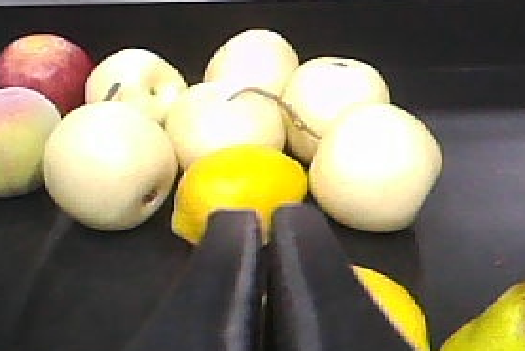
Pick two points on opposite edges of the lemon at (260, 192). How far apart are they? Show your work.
True span ~ 8.2 cm
Opposite edges: (178, 194), (306, 191)
Span in the image = sqrt((306 - 178)**2 + (194 - 191)**2) = 128 px
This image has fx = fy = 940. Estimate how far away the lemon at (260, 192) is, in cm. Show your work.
Depth = focal length * true span / span in the image = 940 * 8.2 / 128 = 60.2 cm
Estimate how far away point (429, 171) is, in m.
0.585
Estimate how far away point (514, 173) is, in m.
0.670
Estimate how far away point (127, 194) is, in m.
0.593
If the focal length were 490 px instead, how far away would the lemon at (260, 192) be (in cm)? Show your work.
Depth = focal length * true span / span in the image = 490 * 8.2 / 128 = 31.4 cm
